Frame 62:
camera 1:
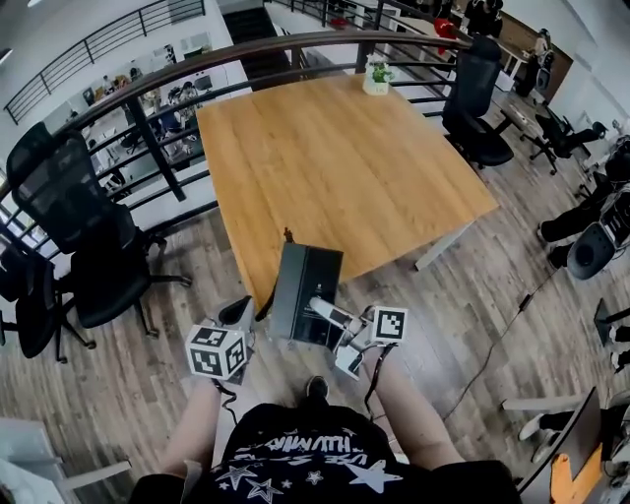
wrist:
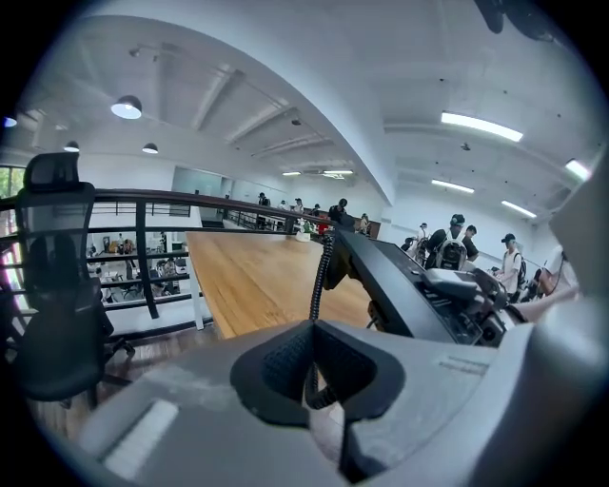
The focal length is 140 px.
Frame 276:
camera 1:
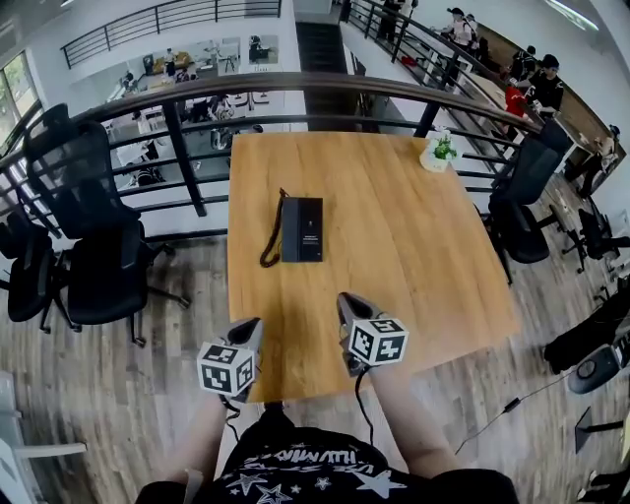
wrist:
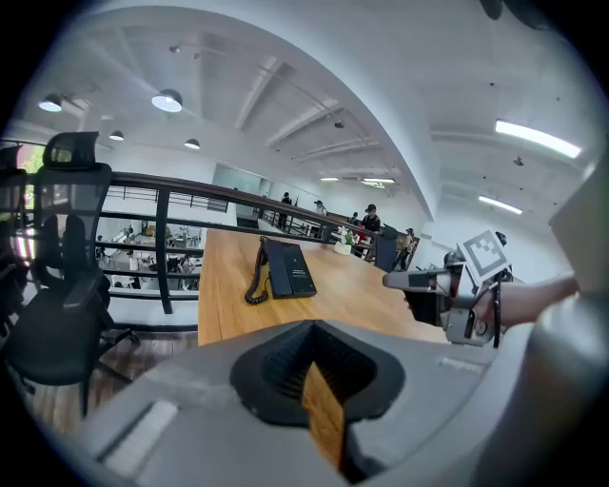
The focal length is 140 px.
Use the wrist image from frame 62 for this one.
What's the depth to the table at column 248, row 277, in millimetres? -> 483 mm, roughly.
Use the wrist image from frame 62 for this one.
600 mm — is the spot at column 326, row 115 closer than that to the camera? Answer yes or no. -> No
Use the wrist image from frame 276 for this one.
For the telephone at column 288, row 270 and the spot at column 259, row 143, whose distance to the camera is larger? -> That's the spot at column 259, row 143.
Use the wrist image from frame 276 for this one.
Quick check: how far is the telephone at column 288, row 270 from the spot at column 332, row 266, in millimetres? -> My estimate is 386 mm.
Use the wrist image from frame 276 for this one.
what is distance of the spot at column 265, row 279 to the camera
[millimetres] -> Somewhere near 444 mm.
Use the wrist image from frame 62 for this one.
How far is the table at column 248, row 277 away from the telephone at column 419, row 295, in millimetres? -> I'd say 488 mm.
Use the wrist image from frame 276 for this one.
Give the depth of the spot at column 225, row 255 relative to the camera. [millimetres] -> The depth is 513 mm.
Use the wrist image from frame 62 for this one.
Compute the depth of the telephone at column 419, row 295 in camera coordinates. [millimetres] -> Around 118 mm.
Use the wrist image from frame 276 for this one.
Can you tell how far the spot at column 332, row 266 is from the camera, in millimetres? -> 745 mm or so.
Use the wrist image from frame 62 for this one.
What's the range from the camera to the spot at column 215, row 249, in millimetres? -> Its depth is about 652 mm.
